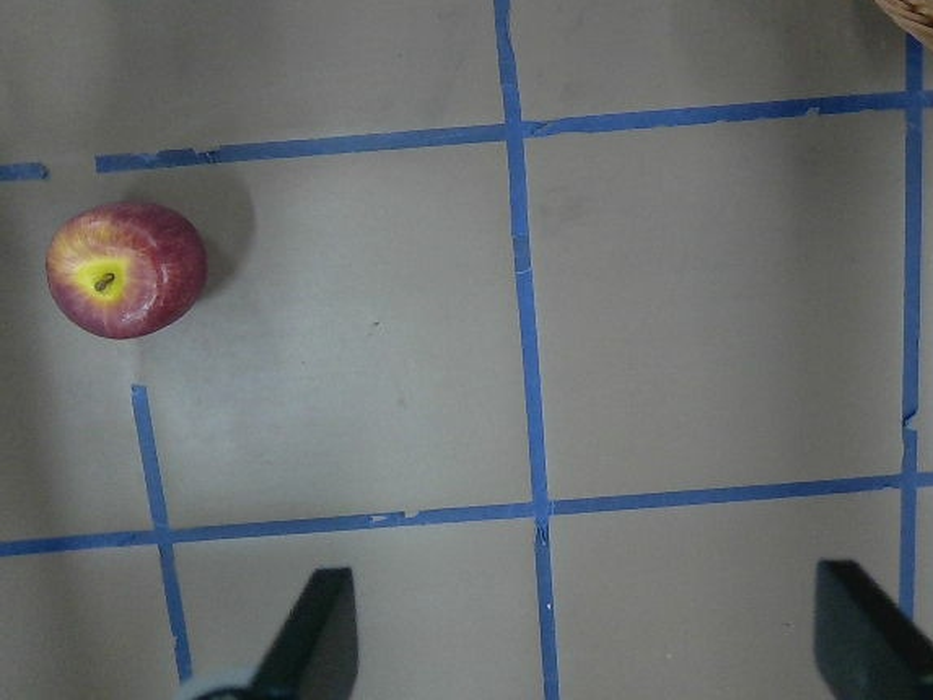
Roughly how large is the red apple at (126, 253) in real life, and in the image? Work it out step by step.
Real span ≈ 7.2 cm
Edges: (126, 202), (126, 337)
Apparent span = 337 - 202 = 135 px
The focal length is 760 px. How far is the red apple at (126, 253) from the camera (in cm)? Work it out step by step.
Depth = focal length · real span / apparent span = 760 · 7.2 / 135 = 40.5 cm
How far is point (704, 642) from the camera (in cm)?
50.6
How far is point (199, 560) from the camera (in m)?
0.494
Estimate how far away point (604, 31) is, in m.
0.437
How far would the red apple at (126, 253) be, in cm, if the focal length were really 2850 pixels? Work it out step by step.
Depth = focal length · real span / apparent span = 2850 · 7.2 / 135 = 152.0 cm
